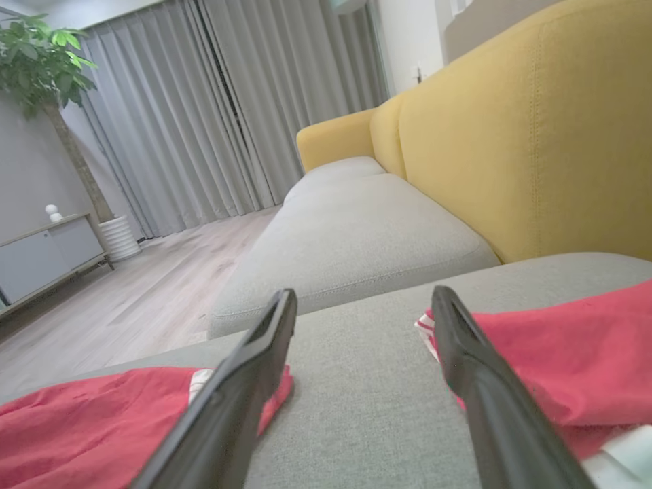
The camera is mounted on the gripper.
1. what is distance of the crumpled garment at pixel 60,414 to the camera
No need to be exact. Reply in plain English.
Along the camera's viewing axis, the crumpled garment at pixel 60,414 is 0.3 m out.
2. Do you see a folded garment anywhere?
yes
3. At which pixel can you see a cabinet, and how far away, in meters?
26,259, 2.2 m
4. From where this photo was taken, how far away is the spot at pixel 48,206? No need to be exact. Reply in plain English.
The estimated depth of the spot at pixel 48,206 from the camera is 2.8 m.
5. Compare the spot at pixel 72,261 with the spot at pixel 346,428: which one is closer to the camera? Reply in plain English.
The nearer to the camera, of the spot at pixel 72,261 and the spot at pixel 346,428, is the spot at pixel 346,428.
